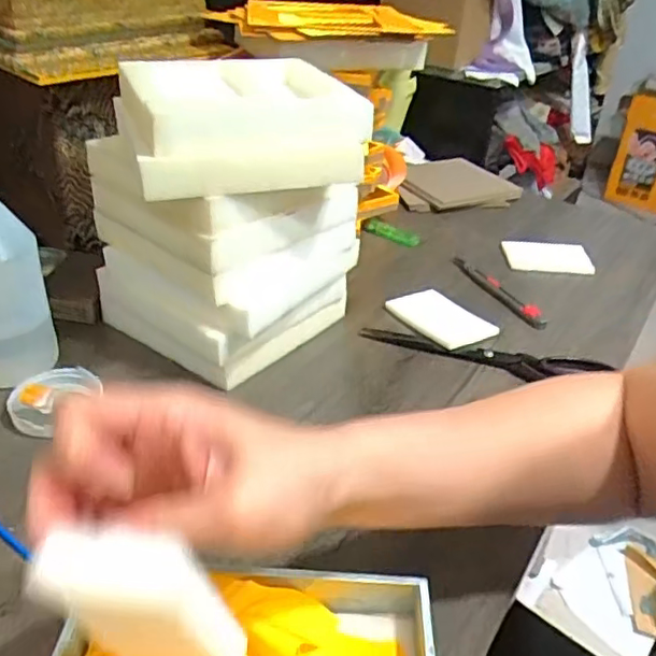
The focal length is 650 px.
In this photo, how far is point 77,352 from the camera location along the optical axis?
60.9 cm

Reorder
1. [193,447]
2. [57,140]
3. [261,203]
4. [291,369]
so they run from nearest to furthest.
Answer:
1. [193,447]
2. [261,203]
3. [291,369]
4. [57,140]

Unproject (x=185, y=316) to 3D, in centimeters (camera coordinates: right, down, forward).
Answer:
(-12.2, -1.0, 55.7)

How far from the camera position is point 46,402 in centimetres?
50.5

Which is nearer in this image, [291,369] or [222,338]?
[222,338]

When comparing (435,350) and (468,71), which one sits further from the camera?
(468,71)

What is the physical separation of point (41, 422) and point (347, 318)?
309 millimetres

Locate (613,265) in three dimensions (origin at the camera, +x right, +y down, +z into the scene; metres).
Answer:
(0.362, -0.080, 0.825)

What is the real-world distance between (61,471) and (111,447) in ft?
0.063

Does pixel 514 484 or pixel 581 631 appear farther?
pixel 581 631

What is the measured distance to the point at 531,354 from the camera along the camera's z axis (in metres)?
0.628

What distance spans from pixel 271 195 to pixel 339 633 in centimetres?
31.3

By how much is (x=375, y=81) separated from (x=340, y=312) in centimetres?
28.7

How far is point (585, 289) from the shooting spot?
76.2 cm

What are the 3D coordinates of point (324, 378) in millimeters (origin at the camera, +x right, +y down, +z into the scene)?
(-3, 46, 598)

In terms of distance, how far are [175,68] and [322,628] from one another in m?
0.443

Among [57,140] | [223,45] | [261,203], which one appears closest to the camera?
[261,203]

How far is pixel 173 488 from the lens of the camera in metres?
0.262

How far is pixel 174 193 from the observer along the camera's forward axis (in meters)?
0.469

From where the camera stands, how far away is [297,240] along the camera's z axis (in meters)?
0.563

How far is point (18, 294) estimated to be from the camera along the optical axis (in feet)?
1.725

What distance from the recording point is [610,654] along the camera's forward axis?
1197 mm

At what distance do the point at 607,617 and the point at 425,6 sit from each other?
1325mm
